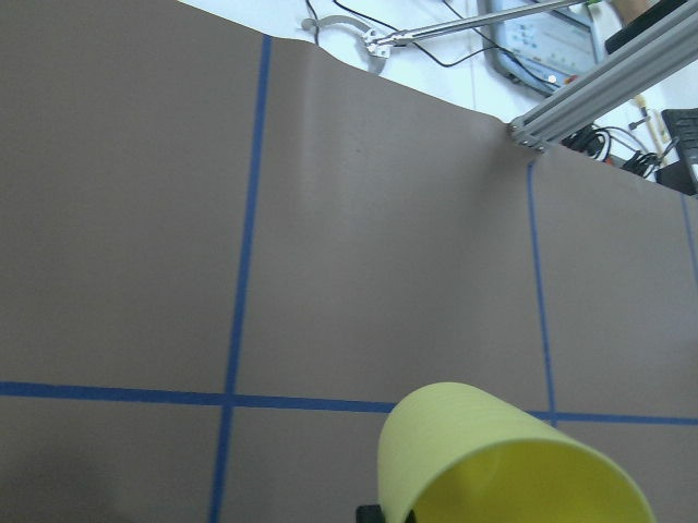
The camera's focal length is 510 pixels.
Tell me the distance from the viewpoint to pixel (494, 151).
It's about 69.9 cm away.
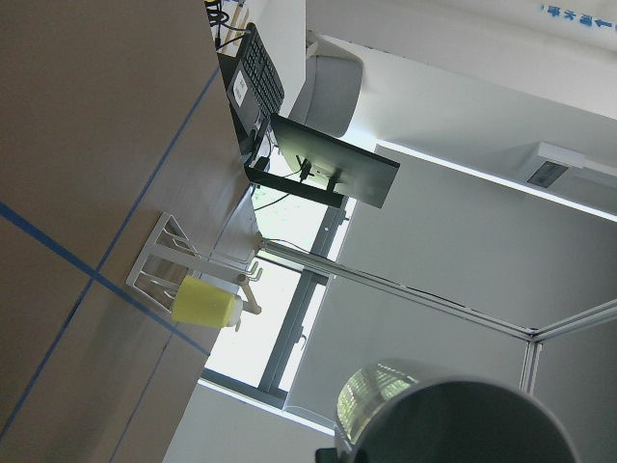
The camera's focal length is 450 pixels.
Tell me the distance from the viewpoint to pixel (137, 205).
It's about 65.7 cm away.
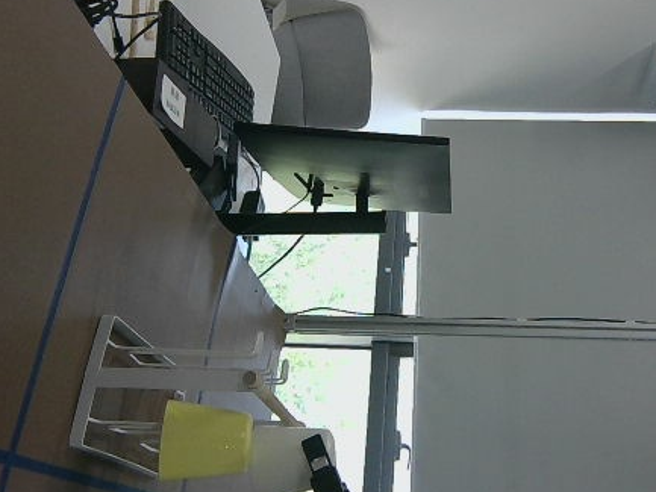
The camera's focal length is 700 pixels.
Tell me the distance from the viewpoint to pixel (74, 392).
It's about 70.1 cm away.
